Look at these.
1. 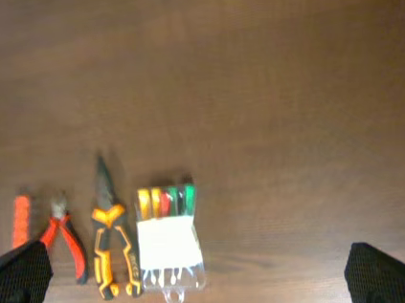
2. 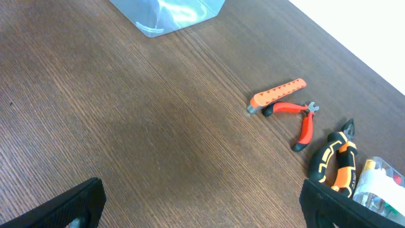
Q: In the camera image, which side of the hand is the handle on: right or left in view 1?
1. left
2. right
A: 1
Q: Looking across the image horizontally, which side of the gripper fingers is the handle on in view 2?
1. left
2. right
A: 2
